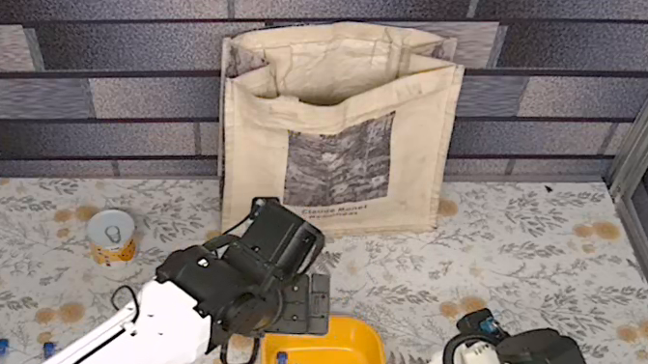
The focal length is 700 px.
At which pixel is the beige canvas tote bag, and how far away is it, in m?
(336, 128), 0.950 m
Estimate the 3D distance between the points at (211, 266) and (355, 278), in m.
0.55
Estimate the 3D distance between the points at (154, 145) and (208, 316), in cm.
71.9
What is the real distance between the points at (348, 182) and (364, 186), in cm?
3.1
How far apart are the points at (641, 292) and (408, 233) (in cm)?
36.4
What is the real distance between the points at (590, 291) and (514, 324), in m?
0.15
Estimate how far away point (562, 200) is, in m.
1.21
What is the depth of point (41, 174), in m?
1.27
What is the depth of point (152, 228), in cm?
116.9
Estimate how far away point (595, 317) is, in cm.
105.9
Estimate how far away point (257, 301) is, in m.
0.60
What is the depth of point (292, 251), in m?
0.65
